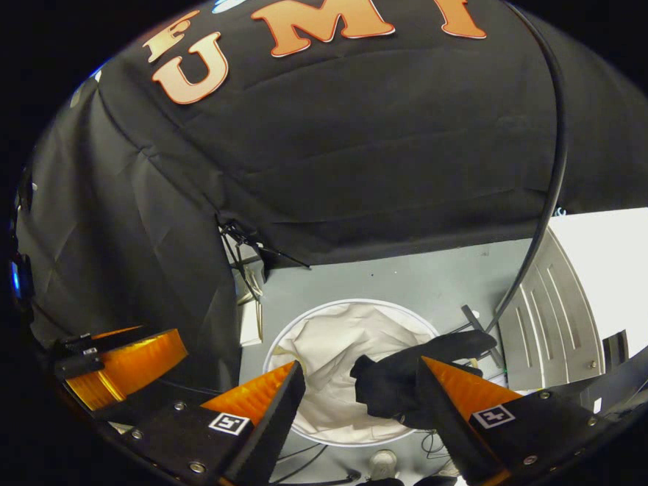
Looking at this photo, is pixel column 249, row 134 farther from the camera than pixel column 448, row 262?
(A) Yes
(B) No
B

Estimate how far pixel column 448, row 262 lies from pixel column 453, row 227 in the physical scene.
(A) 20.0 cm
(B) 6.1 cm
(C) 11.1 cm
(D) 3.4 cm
A

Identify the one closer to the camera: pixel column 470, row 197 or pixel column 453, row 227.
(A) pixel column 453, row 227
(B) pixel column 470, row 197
B

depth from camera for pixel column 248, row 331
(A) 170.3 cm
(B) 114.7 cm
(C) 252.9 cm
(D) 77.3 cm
B

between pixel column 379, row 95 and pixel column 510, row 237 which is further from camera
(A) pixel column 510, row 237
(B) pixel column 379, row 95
A

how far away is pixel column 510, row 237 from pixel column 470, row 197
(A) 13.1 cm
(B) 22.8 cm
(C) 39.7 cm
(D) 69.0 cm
C

